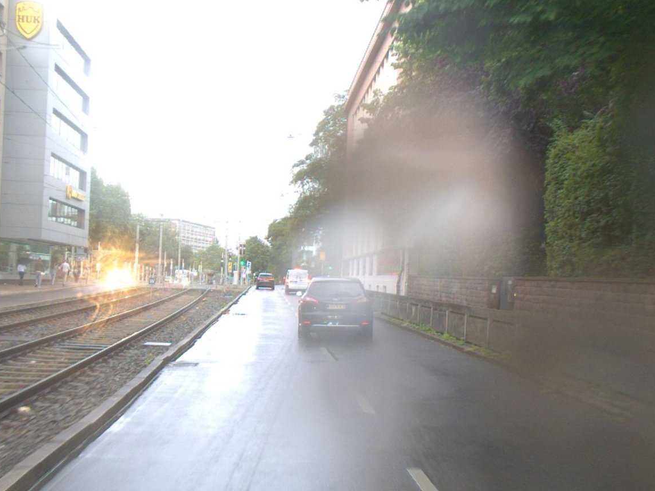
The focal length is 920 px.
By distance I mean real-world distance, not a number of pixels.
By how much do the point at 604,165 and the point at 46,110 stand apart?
50.8 m

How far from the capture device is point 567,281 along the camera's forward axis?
65.7 feet

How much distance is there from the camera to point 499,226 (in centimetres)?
2861

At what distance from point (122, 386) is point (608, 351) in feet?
20.5

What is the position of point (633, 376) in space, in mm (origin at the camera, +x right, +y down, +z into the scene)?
(3741, 1537, 11301)

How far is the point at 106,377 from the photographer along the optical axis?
41.0ft

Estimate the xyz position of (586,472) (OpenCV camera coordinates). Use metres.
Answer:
(2.06, 1.73, 7.33)

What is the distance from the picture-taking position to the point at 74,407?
967 cm

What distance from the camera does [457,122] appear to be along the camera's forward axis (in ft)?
87.4

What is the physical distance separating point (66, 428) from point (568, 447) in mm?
4564

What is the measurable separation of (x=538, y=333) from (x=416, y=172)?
19665 millimetres

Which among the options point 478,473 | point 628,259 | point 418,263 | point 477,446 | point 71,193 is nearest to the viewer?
point 478,473

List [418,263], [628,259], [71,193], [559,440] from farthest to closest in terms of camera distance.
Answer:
[71,193] → [418,263] → [628,259] → [559,440]

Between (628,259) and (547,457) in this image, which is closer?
(547,457)

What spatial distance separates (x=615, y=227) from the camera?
20.1m

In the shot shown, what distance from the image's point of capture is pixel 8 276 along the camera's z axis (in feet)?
211

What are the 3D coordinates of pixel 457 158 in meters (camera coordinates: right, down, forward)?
(4.21, -2.69, 29.96)

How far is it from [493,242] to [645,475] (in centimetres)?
2194

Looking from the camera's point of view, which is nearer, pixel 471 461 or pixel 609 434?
pixel 471 461

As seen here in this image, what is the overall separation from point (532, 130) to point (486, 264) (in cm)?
446

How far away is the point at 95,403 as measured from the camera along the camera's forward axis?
10.0 meters

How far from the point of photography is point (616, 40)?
39.4 ft

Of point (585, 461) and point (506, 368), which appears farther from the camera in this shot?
point (506, 368)
